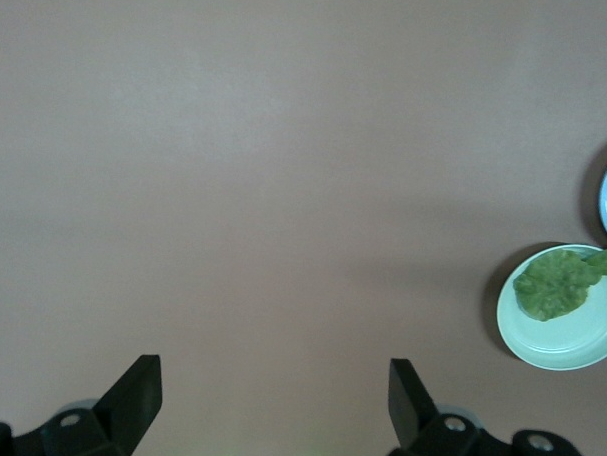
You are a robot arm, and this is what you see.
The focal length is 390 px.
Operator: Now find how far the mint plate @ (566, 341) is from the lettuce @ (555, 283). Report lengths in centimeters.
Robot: 10.1 centimeters.
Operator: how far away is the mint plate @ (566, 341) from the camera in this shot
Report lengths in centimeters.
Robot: 59.8 centimeters.
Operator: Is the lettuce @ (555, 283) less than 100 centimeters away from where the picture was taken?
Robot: Yes.
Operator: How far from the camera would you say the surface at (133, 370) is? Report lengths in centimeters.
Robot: 13.9 centimeters.
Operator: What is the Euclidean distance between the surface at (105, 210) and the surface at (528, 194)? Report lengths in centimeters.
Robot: 64.8 centimeters.
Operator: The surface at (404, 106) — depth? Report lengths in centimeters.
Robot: 55.5 centimeters.
